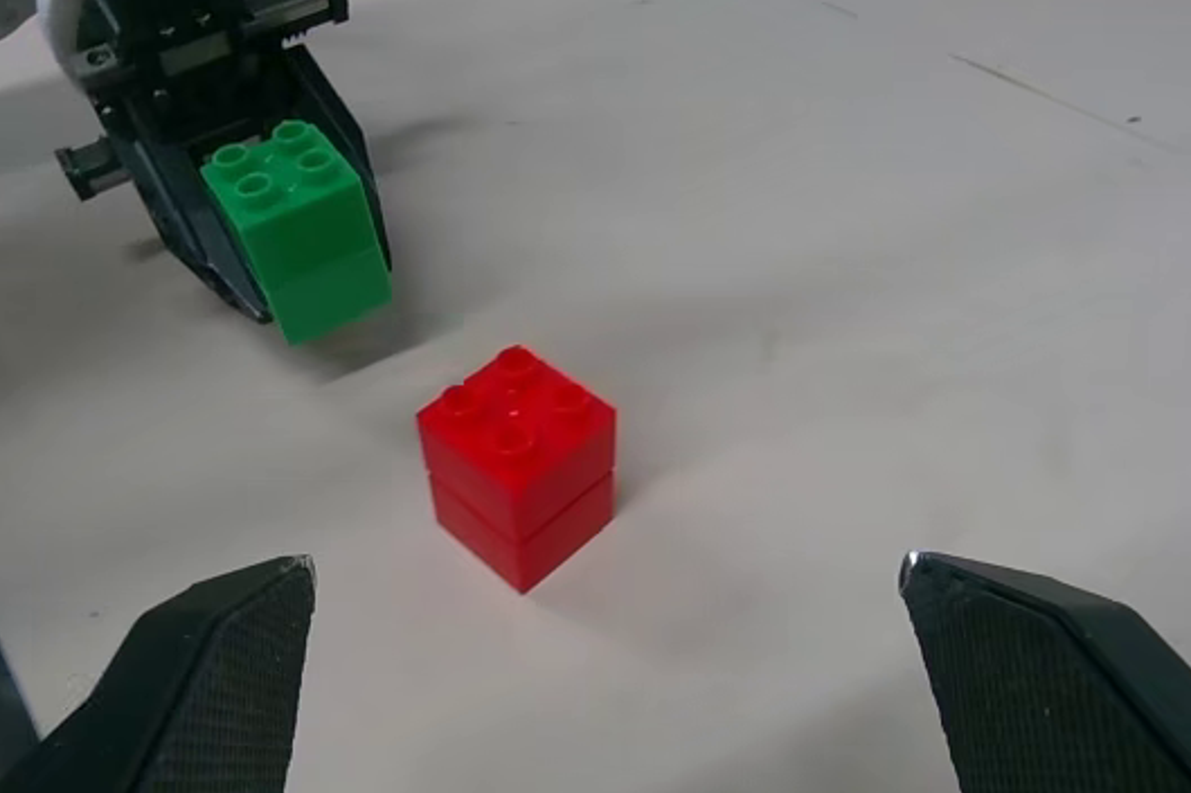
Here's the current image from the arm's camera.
The green cube measures three centimetres across.
The true length of the green cube, not its pixel size, is five centimetres.
